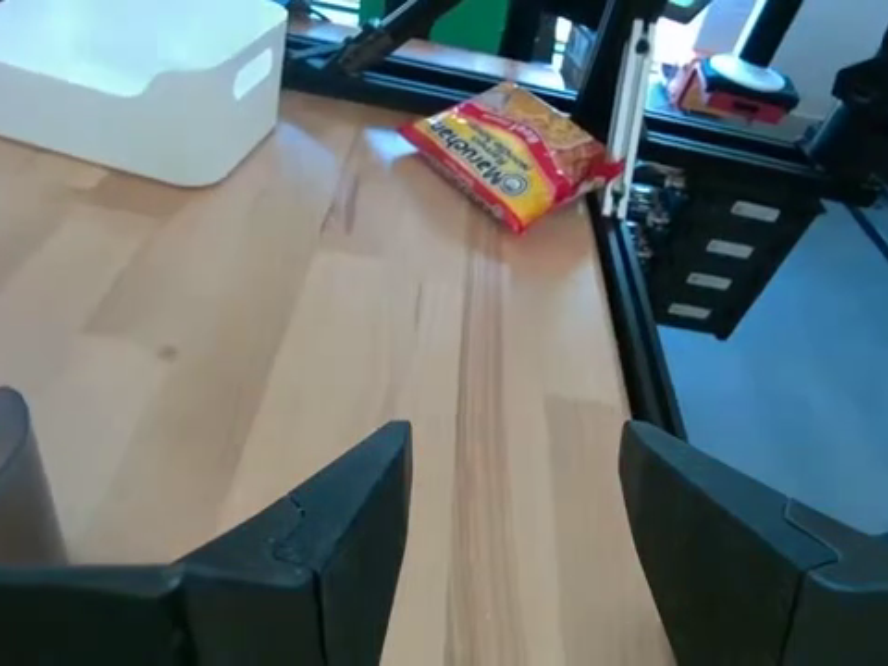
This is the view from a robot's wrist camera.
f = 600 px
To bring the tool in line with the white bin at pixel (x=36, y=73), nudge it left.
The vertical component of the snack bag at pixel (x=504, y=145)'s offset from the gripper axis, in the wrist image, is 3.9 cm up.
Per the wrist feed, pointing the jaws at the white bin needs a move up.
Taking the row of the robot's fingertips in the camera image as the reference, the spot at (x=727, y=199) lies above it.
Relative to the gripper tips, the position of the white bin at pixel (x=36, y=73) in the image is higher.
